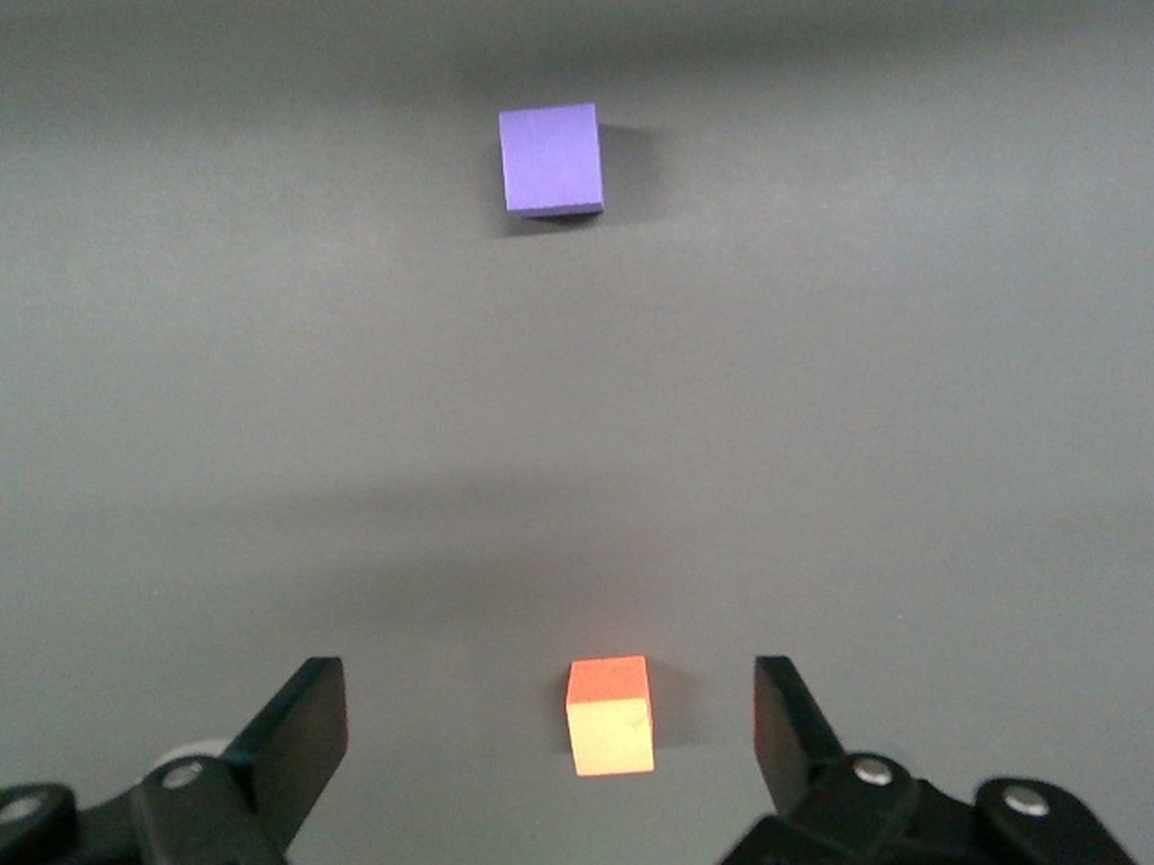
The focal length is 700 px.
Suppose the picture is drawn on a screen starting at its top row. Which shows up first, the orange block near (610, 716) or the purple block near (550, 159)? the purple block
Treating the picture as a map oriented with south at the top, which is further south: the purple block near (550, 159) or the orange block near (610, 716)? the purple block
